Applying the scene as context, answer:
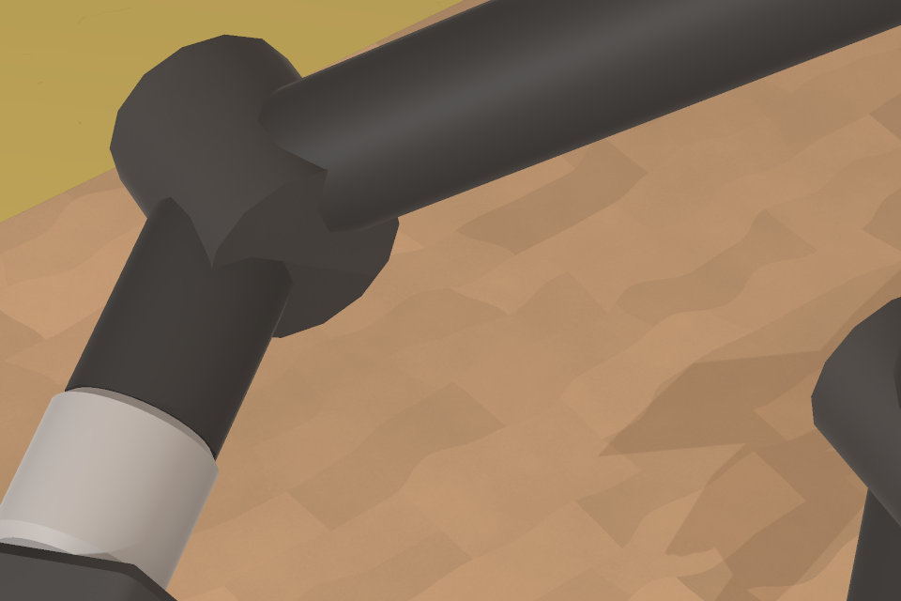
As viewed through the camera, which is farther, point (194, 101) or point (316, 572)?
point (316, 572)

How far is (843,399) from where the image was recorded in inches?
31.82

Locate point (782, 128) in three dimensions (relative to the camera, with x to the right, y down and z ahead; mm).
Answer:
(115, -60, 1109)

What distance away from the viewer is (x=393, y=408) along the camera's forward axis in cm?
100.5

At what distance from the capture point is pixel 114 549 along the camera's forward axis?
29.11 inches

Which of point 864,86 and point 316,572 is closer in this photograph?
point 316,572

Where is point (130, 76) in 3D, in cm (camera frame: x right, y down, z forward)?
(-22.7, -15.9, 227.8)

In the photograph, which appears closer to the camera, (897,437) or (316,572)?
(897,437)

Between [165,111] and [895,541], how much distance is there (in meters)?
0.22

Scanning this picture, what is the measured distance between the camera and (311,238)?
0.78 metres

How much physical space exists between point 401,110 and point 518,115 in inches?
1.17

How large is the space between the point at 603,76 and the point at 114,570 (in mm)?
158

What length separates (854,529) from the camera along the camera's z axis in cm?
97.6

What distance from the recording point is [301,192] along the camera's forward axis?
2.515ft

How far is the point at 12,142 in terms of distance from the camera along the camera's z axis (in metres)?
2.22

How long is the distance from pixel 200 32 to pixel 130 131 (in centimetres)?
153.2

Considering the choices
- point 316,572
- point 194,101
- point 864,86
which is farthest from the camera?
point 864,86

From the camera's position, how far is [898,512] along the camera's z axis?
80.0 centimetres

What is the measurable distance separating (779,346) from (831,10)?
1.100 feet

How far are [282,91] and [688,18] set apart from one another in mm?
114

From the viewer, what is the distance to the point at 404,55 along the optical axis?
758mm

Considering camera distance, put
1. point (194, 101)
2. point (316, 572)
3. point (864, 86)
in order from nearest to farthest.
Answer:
1. point (194, 101)
2. point (316, 572)
3. point (864, 86)

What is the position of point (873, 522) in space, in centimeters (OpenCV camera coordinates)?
(10.9, 5.7, 82.6)
